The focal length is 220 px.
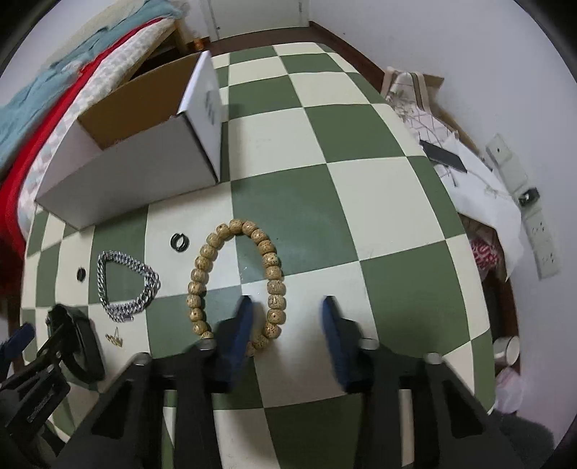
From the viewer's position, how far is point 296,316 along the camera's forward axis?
0.13 m

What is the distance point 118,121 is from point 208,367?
267mm

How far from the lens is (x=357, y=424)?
0.324 ft

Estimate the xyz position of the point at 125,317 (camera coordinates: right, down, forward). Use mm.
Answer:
(-121, 54, 128)

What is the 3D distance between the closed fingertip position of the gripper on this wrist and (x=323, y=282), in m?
0.03

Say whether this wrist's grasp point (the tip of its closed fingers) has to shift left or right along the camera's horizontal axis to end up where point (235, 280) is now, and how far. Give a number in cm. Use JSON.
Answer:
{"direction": "left", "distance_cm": 3.3}

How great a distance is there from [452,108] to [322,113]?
0.73m

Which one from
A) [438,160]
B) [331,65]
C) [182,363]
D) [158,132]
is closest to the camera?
[182,363]

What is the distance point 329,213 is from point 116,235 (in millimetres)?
178

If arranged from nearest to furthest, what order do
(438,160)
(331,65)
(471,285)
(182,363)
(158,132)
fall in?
(182,363), (158,132), (471,285), (331,65), (438,160)

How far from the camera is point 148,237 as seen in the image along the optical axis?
0.15 meters

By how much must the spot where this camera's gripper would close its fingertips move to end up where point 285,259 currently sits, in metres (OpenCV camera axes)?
(-0.002, -0.028, 0.009)

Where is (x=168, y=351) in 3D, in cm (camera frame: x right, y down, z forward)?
(-7.9, 7.0, 12.0)

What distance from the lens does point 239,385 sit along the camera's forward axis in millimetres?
112

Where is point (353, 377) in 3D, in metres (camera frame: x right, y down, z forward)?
(0.023, 0.045, 0.064)

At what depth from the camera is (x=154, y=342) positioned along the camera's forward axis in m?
0.12

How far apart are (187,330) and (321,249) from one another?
0.10m

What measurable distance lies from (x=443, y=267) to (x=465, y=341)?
0.06m

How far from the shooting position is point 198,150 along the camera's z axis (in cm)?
12.3

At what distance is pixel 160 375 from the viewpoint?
61 mm

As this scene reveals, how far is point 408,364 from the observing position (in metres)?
0.07

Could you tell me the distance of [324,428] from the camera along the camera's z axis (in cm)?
10.0

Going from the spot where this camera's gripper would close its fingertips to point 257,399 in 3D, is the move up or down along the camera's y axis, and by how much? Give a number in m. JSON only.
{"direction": "down", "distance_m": 0.055}

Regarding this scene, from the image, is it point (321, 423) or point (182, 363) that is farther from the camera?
point (321, 423)

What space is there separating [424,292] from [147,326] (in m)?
0.19

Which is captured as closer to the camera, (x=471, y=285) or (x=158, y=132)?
(x=158, y=132)

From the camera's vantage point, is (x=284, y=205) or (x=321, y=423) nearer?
(x=321, y=423)
